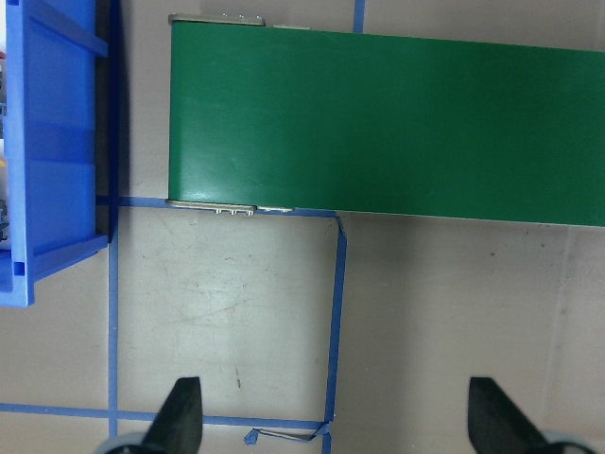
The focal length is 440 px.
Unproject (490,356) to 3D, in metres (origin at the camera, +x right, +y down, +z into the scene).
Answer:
(0.204, 0.140, 0.482)

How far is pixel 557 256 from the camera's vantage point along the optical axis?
46.7cm

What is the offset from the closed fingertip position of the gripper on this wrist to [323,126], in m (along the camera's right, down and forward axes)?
(0.004, -0.146, 0.220)

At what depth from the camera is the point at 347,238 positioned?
1.521ft

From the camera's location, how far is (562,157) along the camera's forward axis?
0.386 m

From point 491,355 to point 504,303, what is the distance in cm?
6.0

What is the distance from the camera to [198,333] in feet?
1.565

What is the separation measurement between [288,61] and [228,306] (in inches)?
10.11

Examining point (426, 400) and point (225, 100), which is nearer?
point (225, 100)

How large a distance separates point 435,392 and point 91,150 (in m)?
0.446

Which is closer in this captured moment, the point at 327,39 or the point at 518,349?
the point at 327,39

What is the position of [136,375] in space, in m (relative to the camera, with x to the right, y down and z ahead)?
(-0.186, 0.161, 0.483)

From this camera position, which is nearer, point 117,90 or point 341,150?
point 341,150

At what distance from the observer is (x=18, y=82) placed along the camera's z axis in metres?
0.306

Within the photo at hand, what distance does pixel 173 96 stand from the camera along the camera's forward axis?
1.232 feet

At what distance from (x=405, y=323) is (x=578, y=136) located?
24.4cm

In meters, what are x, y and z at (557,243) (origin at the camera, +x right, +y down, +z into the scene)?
(0.268, 0.016, 0.465)

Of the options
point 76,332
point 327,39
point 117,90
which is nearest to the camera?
point 327,39

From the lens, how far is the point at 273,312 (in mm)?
474

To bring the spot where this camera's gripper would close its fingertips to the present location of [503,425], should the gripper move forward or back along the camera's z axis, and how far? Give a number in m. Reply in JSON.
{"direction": "back", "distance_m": 0.041}

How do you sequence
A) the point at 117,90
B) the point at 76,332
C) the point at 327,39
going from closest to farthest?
1. the point at 327,39
2. the point at 117,90
3. the point at 76,332

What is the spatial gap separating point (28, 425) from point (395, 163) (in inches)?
19.34

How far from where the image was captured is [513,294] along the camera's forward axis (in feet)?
1.551

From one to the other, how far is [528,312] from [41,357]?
535mm

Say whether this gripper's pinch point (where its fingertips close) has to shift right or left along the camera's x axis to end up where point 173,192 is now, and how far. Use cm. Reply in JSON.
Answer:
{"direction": "left", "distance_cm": 12.8}

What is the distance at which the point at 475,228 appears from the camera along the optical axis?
46.2cm

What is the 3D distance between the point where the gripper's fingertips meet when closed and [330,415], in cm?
36.4
